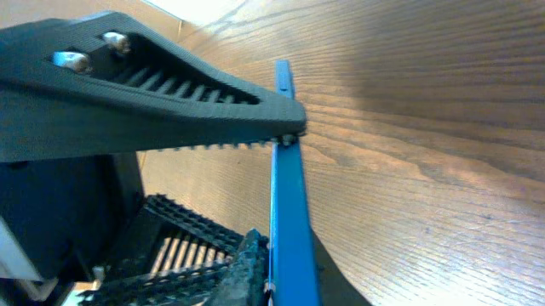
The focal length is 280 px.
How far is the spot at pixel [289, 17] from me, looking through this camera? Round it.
Around 16 inches.
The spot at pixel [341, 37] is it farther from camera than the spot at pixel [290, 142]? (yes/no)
Yes.
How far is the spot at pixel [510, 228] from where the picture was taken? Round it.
Around 6 inches.
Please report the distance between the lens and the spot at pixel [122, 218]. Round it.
Around 5 inches.
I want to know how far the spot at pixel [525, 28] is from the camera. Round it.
Around 7 inches.
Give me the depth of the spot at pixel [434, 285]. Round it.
Around 7 inches.
